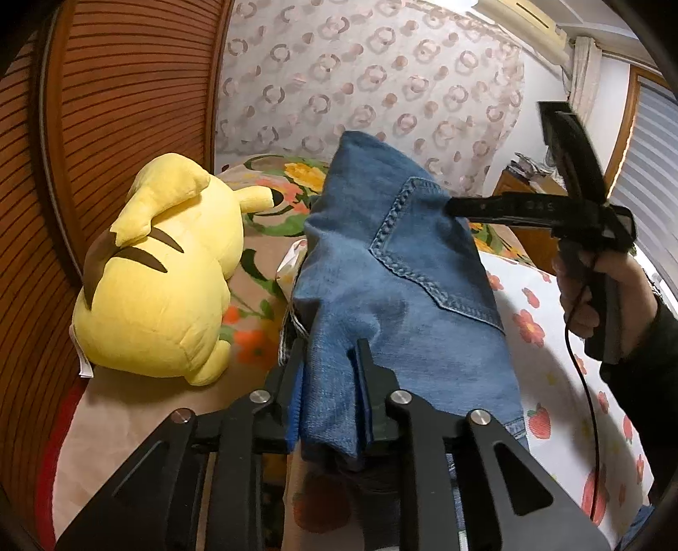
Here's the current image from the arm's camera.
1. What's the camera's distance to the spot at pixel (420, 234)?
0.178 meters
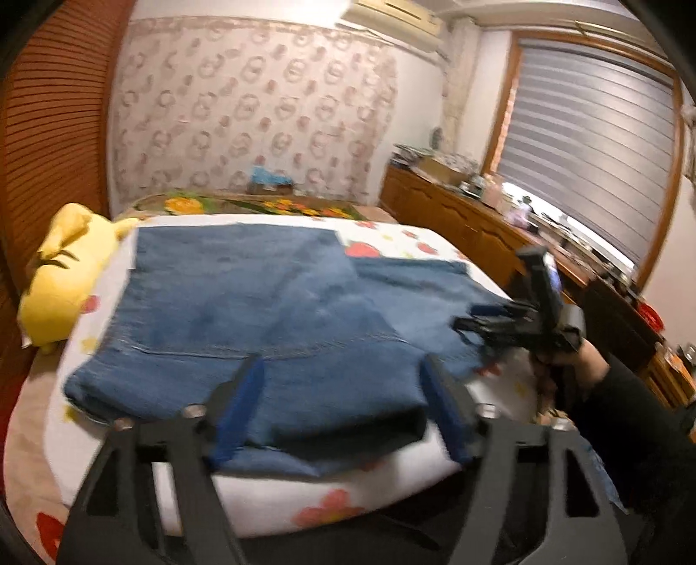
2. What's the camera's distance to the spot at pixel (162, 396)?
0.140 meters
